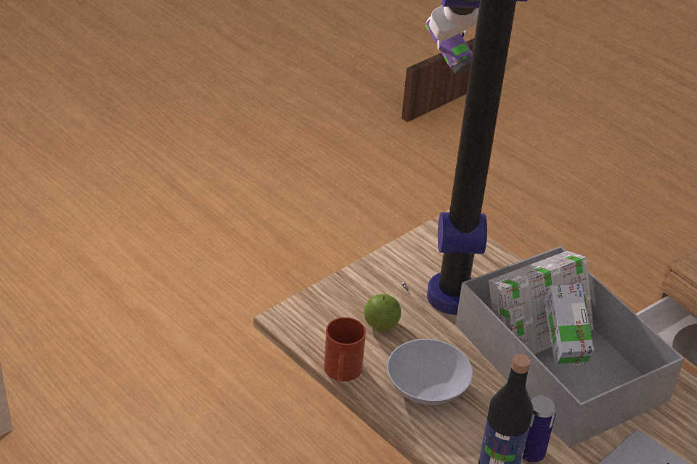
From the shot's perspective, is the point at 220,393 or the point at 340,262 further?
the point at 340,262

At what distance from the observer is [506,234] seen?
13.444 ft

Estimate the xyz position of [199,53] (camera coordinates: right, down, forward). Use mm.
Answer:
(-633, -759, 4930)

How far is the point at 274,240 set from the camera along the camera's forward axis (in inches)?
157.45

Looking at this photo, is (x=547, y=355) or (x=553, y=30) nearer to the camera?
(x=547, y=355)

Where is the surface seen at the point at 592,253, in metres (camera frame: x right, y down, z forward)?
(0.850, 0.074, 4.044)

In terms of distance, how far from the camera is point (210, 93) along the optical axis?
469.1cm

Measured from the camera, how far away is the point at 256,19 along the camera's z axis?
5.185 metres

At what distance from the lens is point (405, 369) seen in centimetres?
233.3

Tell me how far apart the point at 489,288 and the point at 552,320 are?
0.144m

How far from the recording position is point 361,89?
4782 mm

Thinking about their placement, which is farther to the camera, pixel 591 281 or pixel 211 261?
pixel 211 261

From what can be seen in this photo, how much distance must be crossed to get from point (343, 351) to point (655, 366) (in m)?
0.628

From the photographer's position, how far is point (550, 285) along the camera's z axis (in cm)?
234.8

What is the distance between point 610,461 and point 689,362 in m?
1.070

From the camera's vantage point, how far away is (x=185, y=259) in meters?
3.896

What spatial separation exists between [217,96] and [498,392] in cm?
288.7
